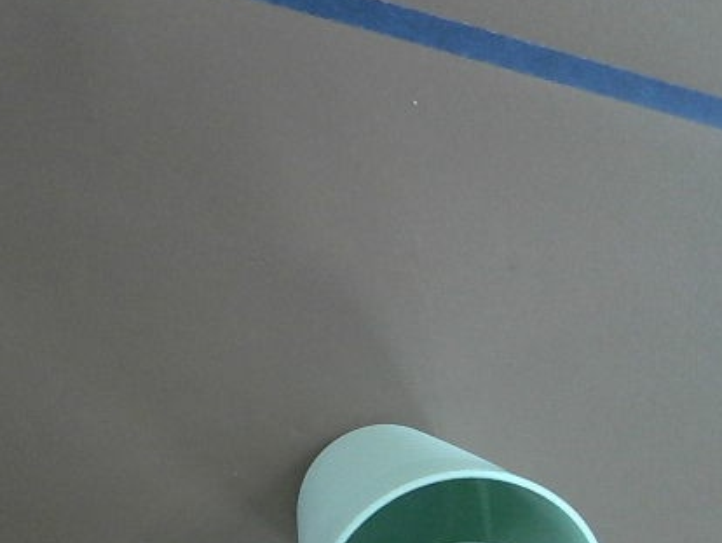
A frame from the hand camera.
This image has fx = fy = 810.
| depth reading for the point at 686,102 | 28.4 centimeters |
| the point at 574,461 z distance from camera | 28.5 centimeters |
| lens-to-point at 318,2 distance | 25.3 centimeters |
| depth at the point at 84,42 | 23.8 centimeters |
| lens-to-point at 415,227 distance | 26.6 centimeters |
